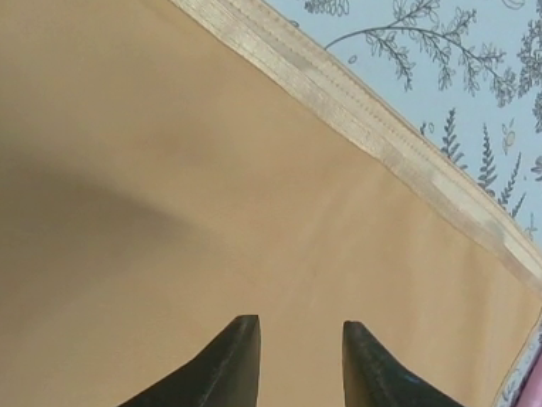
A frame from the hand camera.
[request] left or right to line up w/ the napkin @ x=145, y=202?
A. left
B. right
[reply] A
